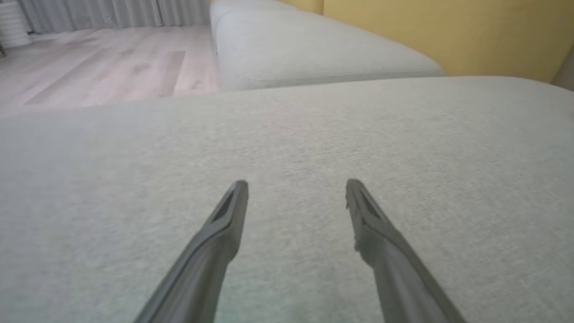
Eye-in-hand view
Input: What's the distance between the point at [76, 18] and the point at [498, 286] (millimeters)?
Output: Estimated: 3938 millimeters.
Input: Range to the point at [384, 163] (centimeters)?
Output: It's roughly 19.9 centimeters from the lens.
